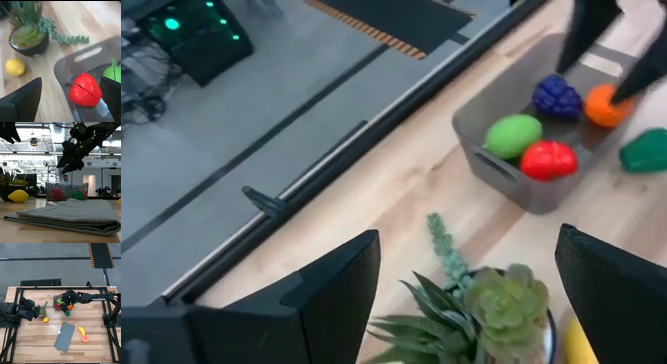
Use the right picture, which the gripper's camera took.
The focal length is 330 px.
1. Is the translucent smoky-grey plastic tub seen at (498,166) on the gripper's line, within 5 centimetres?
no
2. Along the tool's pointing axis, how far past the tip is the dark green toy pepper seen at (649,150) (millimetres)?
Close to 236 millimetres.
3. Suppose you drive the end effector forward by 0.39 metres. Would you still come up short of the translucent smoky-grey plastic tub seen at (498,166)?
no
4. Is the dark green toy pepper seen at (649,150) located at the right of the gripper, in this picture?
yes
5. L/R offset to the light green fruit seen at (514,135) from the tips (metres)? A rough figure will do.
My estimate is 0.08 metres right.
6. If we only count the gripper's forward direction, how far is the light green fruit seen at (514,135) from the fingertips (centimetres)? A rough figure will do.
I'd say 28 centimetres.
